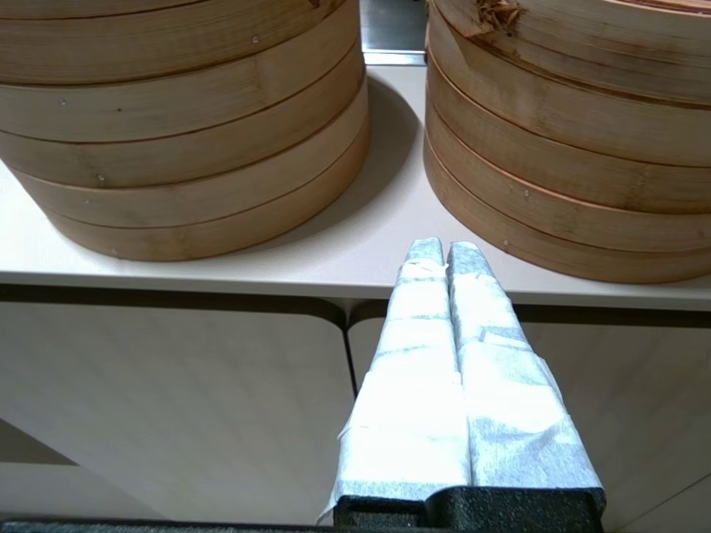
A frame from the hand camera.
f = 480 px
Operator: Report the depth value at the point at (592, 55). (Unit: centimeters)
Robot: 19.9 cm
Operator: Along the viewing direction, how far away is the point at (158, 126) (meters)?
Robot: 0.250 m
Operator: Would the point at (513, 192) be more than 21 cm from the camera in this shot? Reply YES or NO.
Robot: YES
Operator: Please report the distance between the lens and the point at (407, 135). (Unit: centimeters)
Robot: 40.2 cm
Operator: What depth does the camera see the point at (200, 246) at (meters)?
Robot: 0.324 m
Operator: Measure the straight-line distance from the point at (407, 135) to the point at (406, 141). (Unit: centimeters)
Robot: 0.7 cm
